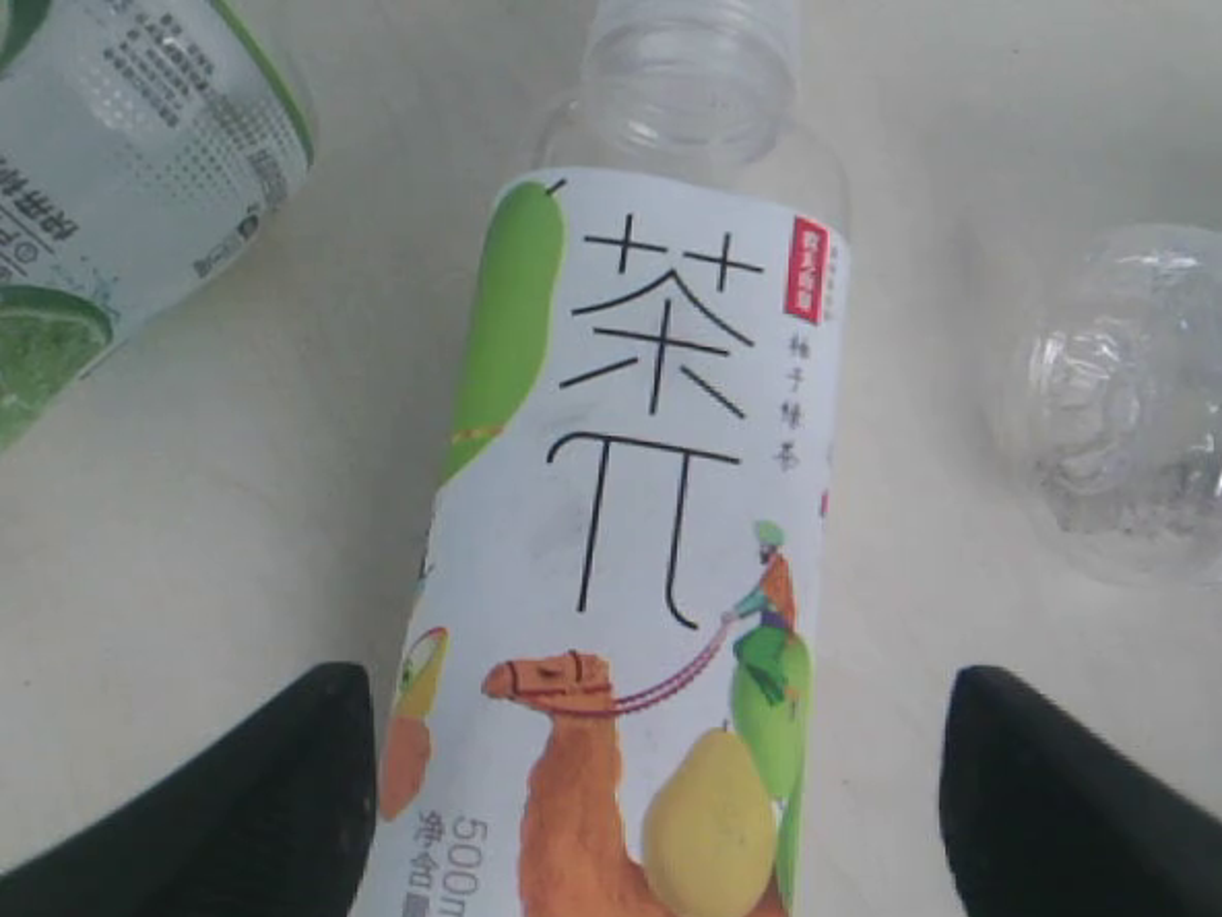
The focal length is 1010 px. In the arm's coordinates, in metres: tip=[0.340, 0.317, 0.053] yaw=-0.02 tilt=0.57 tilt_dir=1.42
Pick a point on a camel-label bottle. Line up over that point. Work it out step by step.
Camel-label bottle: pixel (642, 599)
Where the gripper would land: (658, 733)
Error right in the picture ≈ -0.002 m
Error up in the picture ≈ 0.017 m
Picture right, in the arm's axes = (cos(yaw), sin(yaw)) = (cos(-0.02), sin(-0.02)) = (1.000, -0.020)
Picture up, in the arm's axes = (-sin(yaw), cos(yaw)) = (0.020, 1.000)
Move = error right × picture right + error up × picture up = -0.002 × (1.000, -0.020) + 0.017 × (0.020, 1.000) = (-0.002, 0.017) m
Goal = tip + move = (0.340, 0.317) + (-0.002, 0.017) = (0.338, 0.334) m
Length of the move = √((-0.002)² + 0.017²) = 0.017 m
Lined up already (within 0.02 m)? 0.017 < 0.02, so yes
